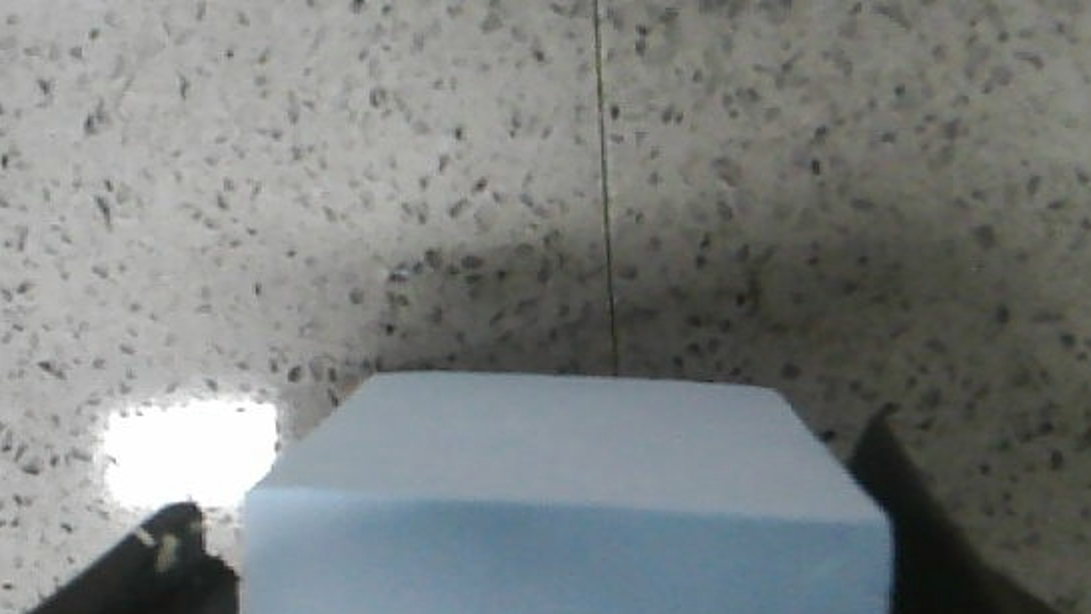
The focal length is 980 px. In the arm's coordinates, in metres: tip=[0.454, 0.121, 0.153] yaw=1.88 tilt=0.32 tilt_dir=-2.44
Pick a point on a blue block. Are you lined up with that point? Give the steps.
Blue block: pixel (530, 589)
Spot straight below the gripper: (525, 567)
Gap right in the picture ≈ 0.003 m
Gap up in the picture ≈ 0.007 m (measured in the arm's xy plane; from this camera angle, the point appears below the landing spot)
Picture right, in the arm's axes = (cos(yaw), sin(yaw)) = (cos(1.88), sin(1.88)) = (-0.304, 0.953)
Picture up, in the arm's axes = (-sin(yaw), cos(yaw)) = (-0.953, -0.304)
Move = gap right × picture right + gap up × picture up = 0.003 × (-0.304, 0.953) + 0.007 × (-0.953, -0.304) = (-0.008, 0.001) m
Goal = tip + move = (0.454, 0.121) + (-0.008, 0.001) = (0.446, 0.122) m
Distance to move = √((-0.008)² + 0.001²) = 0.008 m
Lined up (within 0.02 m)? 0.008 < 0.02, so yes
